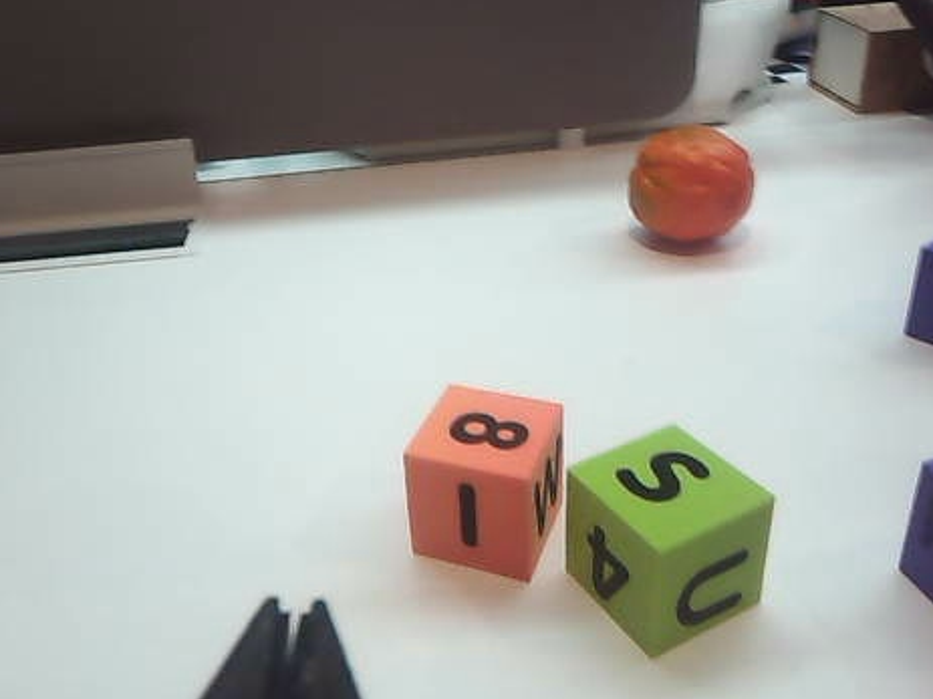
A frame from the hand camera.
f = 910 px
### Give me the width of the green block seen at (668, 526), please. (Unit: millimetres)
76

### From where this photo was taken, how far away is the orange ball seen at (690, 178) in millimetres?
565

